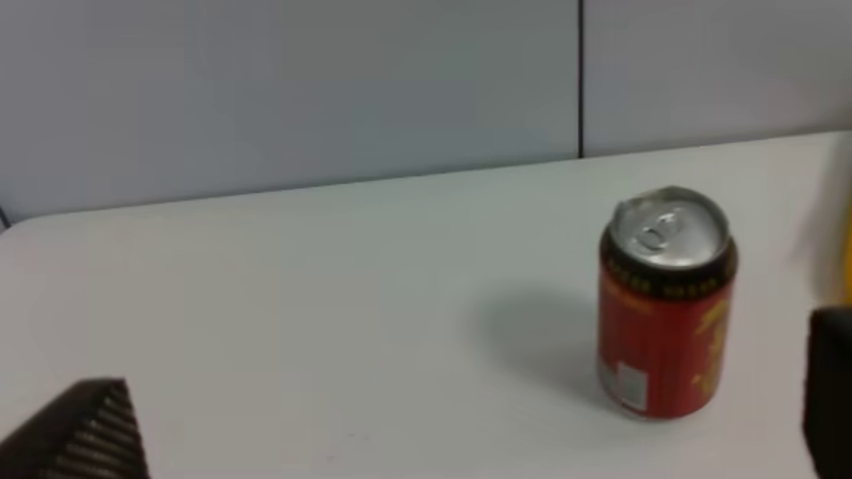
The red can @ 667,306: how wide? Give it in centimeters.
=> 5.8 cm
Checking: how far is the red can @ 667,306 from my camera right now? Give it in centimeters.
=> 40.3 cm
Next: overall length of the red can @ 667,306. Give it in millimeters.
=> 118 mm
